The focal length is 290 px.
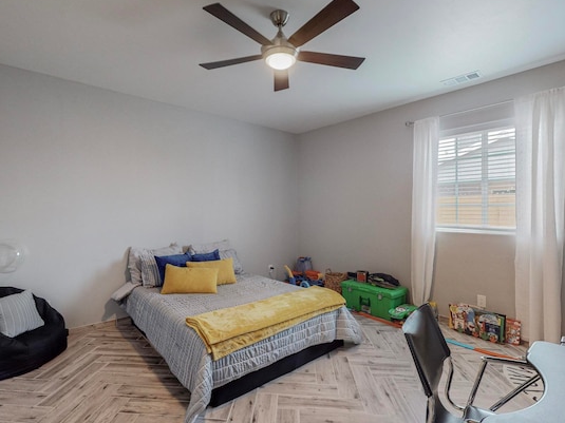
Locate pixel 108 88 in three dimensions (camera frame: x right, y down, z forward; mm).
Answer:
(-1959, -1385, 3167)

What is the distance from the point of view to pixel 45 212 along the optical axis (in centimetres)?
285

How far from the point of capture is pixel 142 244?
3477 millimetres

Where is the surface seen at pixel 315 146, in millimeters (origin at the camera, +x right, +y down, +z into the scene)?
(540, -1111, 4954)

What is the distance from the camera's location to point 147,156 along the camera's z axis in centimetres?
351

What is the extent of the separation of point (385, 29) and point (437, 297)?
9.67 ft

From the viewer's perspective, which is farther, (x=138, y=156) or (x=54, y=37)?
(x=138, y=156)

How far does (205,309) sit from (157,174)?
1961 mm

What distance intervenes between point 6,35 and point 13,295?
2.16 m

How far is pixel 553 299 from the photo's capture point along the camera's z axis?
8.85 feet

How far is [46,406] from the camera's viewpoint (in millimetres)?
1914

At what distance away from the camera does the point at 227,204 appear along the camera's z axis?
4.30m

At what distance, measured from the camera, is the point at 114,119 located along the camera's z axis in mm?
3259

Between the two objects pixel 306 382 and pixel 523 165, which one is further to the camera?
pixel 523 165

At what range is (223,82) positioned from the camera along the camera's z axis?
10.0ft

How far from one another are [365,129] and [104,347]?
411 centimetres

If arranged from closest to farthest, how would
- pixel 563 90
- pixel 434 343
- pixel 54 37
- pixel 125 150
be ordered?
pixel 434 343, pixel 54 37, pixel 563 90, pixel 125 150

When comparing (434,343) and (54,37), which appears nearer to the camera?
(434,343)

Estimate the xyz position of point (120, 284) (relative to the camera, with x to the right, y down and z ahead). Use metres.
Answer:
(-1.89, 0.85, 3.32)

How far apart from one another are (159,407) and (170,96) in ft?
10.2

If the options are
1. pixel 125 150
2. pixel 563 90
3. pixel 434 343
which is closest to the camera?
pixel 434 343

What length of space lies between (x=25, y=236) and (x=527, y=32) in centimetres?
468

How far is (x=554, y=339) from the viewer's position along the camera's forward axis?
268 centimetres
